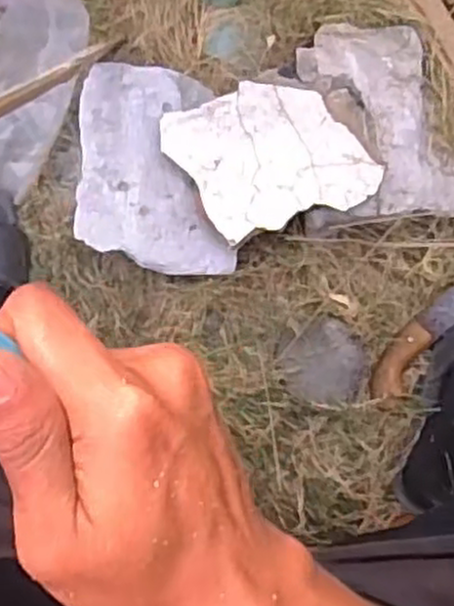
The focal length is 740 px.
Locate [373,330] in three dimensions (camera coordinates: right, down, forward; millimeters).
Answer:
(154, 29, 777)

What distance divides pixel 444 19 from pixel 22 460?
0.704m

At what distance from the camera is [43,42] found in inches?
29.77

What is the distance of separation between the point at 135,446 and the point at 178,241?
51.0cm

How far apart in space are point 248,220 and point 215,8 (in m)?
0.277

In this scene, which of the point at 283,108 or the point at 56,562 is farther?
the point at 283,108

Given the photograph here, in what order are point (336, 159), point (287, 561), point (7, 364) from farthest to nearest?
point (336, 159), point (287, 561), point (7, 364)

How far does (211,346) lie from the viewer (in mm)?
763

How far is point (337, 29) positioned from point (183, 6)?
0.170 m

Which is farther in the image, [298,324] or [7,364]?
[298,324]

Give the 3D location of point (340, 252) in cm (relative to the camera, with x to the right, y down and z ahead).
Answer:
(11.8, -5.2, 76.9)

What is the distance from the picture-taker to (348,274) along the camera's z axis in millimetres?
753

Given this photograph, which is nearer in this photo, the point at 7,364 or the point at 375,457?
the point at 7,364

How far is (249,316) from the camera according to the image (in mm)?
766

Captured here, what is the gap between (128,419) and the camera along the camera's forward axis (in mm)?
205

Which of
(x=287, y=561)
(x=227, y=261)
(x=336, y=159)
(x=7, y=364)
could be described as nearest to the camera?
(x=7, y=364)

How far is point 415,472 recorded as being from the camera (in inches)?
26.78

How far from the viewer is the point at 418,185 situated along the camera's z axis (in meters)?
0.698

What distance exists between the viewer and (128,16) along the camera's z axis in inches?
31.13

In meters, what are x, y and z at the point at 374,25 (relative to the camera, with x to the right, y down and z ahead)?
(0.142, -0.267, 0.711)

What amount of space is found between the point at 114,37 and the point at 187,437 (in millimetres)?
684

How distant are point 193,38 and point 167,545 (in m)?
0.680

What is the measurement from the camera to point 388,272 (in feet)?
2.488
